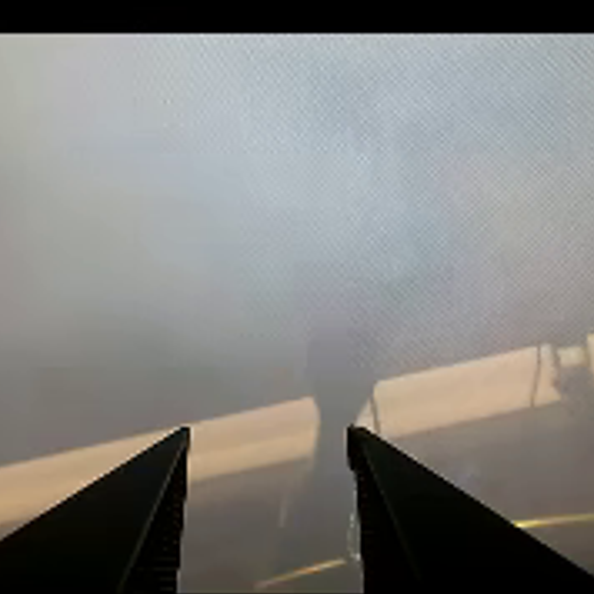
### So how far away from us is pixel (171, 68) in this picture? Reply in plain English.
Around 23.6 cm.

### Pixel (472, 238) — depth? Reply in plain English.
24.2 cm, roughly.

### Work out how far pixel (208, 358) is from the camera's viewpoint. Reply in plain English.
The camera is 26.0 cm from pixel (208, 358).

